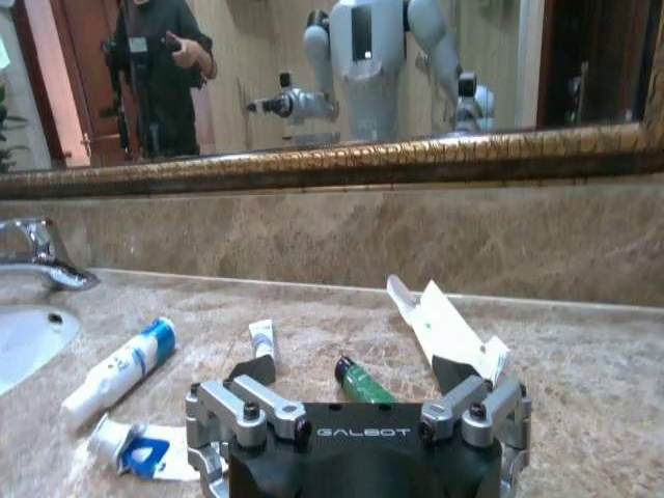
Now find how far the packet located at (446, 328) is from the green tube located at (361, 381).
Answer: 12.5cm
In this image, is the green tube located at (361, 381) over 60cm away from the camera? Yes or no?
Answer: No
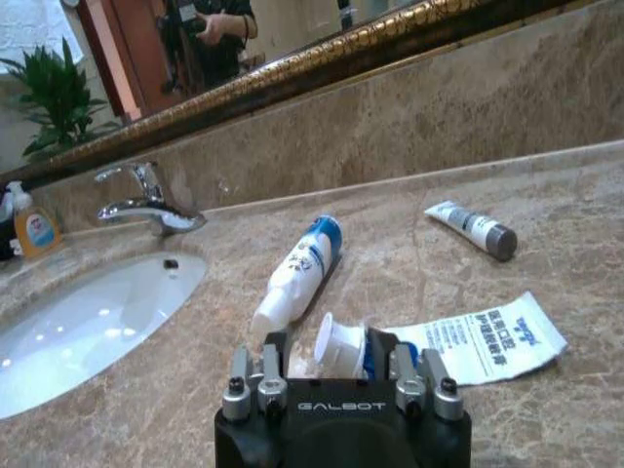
Now find how far the flat white packet located at (478, 339) is from pixel (66, 118).
Answer: 136.8cm
In this image, is pixel (156, 61) over 530cm away from the camera? Yes or no?
Answer: No
